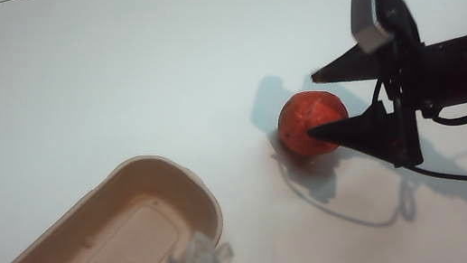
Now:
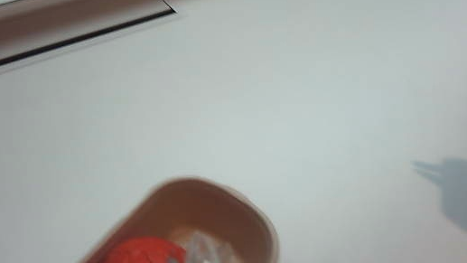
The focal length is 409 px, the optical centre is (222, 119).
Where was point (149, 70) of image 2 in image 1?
[126, 24]
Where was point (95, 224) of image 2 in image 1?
[65, 179]
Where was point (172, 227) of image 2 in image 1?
[133, 192]
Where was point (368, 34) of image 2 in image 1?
[340, 16]
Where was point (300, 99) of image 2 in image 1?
[264, 78]
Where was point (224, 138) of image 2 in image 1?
[189, 109]
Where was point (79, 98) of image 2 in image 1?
[55, 46]
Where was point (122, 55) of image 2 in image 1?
[100, 3]
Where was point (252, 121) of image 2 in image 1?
[217, 95]
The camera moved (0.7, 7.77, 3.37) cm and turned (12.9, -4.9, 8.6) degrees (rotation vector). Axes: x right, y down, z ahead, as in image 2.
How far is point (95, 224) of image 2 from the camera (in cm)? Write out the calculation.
Same point in image 1: (65, 179)
Lens distortion: small
With the camera's turn undone = (65, 179) rotated by (-12.9, 4.9, -8.6) degrees = (113, 296)
Shift in y = 296 − 224 = 72 px
Pixels from centre = 296 − 119 = 177 px
Depth = (focal length × move down − pixels from centre × move ahead) / shift = (409 × 7.77 − 177 × 3.37) / 72 = (3177.93 − 596.49) / 72 = 2581.44 / 72 = 35.9 cm
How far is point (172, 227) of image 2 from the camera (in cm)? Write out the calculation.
Same point in image 1: (133, 192)
Lens distortion: small
With the camera's turn undone = (133, 192) rotated by (-12.9, 4.9, -8.6) degrees = (184, 302)
Shift in y = 302 − 227 = 75 px
Pixels from centre = 302 − 119 = 183 px
Depth = (focal length × move down − pixels from centre × move ahead) / shift = (409 × 7.77 − 183 × 3.37) / 75 = (3177.93 − 616.71) / 75 = 2561.22 / 75 = 34.1 cm
